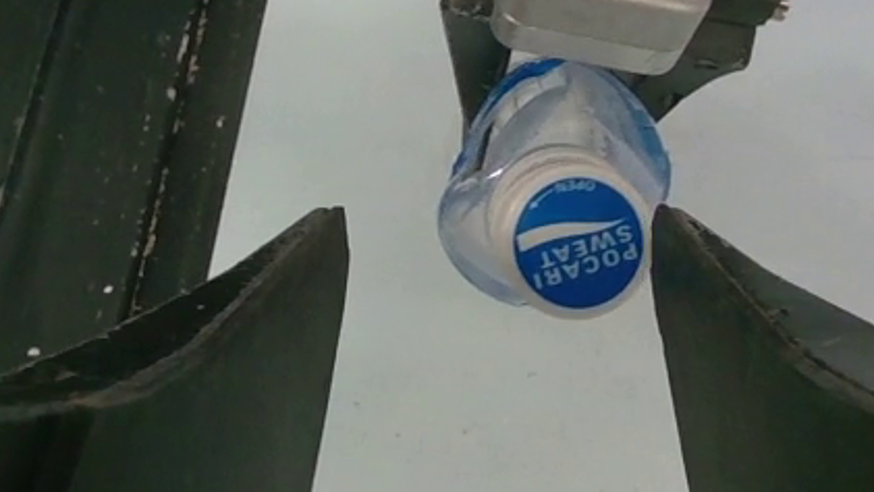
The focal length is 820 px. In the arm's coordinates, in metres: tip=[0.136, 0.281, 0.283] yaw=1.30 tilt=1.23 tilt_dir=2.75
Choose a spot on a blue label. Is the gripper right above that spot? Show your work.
Blue label: pixel (580, 239)
Where the gripper would land: (496, 222)
Error right in the image ~ 0.014 m
Error up in the image ~ -0.003 m
Image right, in the arm's axes = (cos(yaw), sin(yaw)) = (cos(1.30), sin(1.30)) = (0.267, 0.964)
Image up, in the arm's axes = (-sin(yaw), cos(yaw)) = (-0.964, 0.267)
Move = error right * image right + error up * image up = 0.014 * (0.267, 0.964) + (-0.003) * (-0.964, 0.267) = (0.007, 0.013) m
Goal = tip + move = (0.136, 0.281) + (0.007, 0.013) = (0.143, 0.294) m
Distance to move = sqrt(0.007**2 + 0.013**2) = 0.015 m
Lined up (within 0.02 m)? 0.015 < 0.02, so yes
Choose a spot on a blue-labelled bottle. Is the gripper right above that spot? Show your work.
Blue-labelled bottle: pixel (557, 189)
Where the gripper would land: (496, 222)
Error right in the image ~ 0.010 m
Error up in the image ~ 0.005 m
Image right, in the arm's axes = (cos(yaw), sin(yaw)) = (cos(1.30), sin(1.30)) = (0.267, 0.964)
Image up, in the arm's axes = (-sin(yaw), cos(yaw)) = (-0.964, 0.267)
Move = error right * image right + error up * image up = 0.010 * (0.267, 0.964) + 0.005 * (-0.964, 0.267) = (-0.002, 0.011) m
Goal = tip + move = (0.136, 0.281) + (-0.002, 0.011) = (0.134, 0.292) m
Distance to move = sqrt((-0.002)**2 + 0.011**2) = 0.011 m
Lined up (within 0.02 m)? 0.011 < 0.02, so yes
